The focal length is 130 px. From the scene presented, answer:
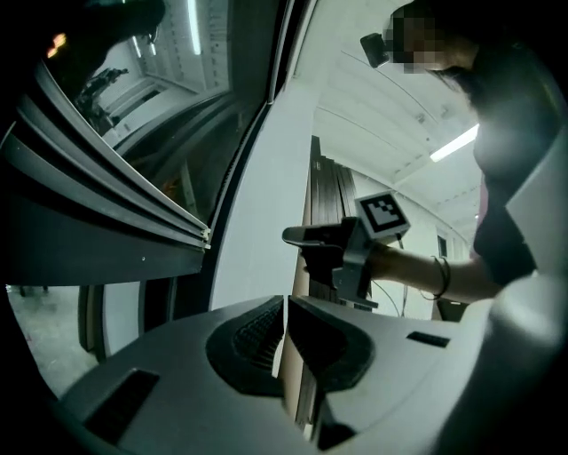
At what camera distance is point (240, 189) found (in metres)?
0.471

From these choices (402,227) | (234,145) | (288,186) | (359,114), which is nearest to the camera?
(402,227)

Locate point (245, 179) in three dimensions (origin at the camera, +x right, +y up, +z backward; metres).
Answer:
(-0.153, 0.189, -0.484)

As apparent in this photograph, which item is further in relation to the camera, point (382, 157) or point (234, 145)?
point (382, 157)

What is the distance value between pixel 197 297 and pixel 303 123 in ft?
3.124

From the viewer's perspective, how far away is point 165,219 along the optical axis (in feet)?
0.543

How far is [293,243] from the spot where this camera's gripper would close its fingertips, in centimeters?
11.9

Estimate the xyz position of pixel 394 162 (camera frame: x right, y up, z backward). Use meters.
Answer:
(1.888, 1.161, -1.794)

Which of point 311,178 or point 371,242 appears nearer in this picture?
point 371,242

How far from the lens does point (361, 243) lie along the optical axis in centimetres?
15.8

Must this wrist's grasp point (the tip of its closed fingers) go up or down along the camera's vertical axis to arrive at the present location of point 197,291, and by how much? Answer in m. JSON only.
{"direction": "down", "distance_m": 0.136}

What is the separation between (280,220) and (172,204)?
1.121 ft

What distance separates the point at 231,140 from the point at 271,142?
0.228m

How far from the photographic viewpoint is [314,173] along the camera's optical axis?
646mm

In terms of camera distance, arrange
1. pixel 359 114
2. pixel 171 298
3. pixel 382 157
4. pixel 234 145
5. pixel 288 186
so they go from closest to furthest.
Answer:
pixel 171 298, pixel 234 145, pixel 288 186, pixel 359 114, pixel 382 157

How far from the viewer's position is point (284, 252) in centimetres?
45.5

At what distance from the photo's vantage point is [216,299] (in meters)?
0.367

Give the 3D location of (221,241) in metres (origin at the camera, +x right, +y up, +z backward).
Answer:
(-0.199, -0.038, -0.393)

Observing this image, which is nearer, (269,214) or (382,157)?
(269,214)

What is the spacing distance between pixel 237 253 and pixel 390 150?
2551 mm

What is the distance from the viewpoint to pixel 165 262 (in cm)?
19.0

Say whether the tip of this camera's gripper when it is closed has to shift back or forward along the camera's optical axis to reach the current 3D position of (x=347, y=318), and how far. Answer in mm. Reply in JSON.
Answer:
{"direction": "back", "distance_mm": 49}

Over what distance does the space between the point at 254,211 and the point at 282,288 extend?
28.1 centimetres

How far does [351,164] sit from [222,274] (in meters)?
2.482

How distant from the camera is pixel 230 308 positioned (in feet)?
0.244

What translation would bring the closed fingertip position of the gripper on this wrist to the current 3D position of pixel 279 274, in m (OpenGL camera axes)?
(-0.029, -0.098, -0.325)

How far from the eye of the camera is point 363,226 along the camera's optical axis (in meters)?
0.162
